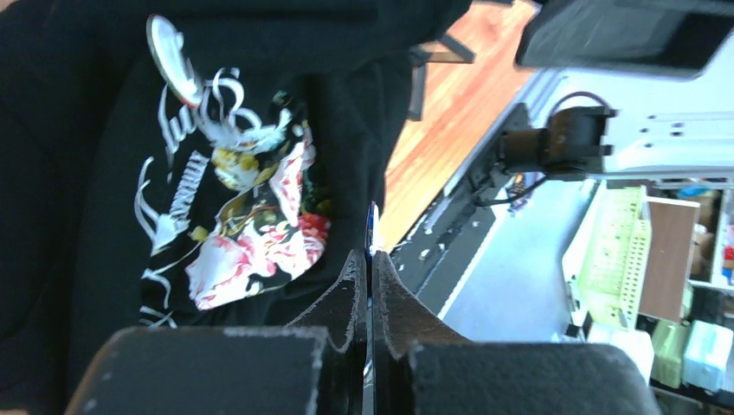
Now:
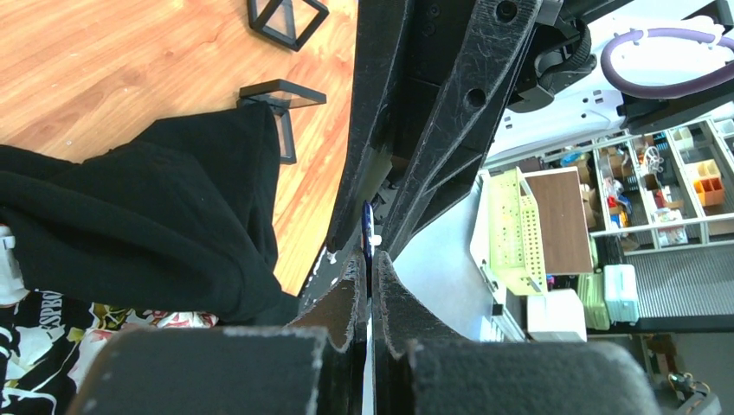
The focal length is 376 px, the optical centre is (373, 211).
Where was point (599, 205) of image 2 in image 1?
[711, 253]
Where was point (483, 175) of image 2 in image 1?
[598, 185]
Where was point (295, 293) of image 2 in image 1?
[386, 252]
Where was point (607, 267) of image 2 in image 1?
[698, 323]
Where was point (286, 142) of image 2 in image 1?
[417, 94]
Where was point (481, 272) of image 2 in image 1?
[567, 287]
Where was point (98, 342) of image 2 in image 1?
[217, 249]
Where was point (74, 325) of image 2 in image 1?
[201, 224]
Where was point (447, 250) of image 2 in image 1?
[539, 253]
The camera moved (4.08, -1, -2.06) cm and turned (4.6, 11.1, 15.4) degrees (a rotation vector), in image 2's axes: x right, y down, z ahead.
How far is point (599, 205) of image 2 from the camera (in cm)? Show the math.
Same point in image 1: (711, 253)
Lens distortion: small
Corrected for the turn = (711, 253) rotated by (-4.6, -11.1, -15.4) degrees = (602, 205)
Parallax in x = 602 - 599 = 3 px, too small to triangulate
Estimated depth ~ 427.7 cm
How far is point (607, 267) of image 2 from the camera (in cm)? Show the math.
Same point in image 1: (698, 323)
Lens distortion: small
Corrected for the turn = (698, 323) rotated by (-4.6, -11.1, -15.4) degrees = (611, 267)
Parallax in x = 611 - 607 = 4 px, too small to triangulate
Estimated depth ~ 368.5 cm
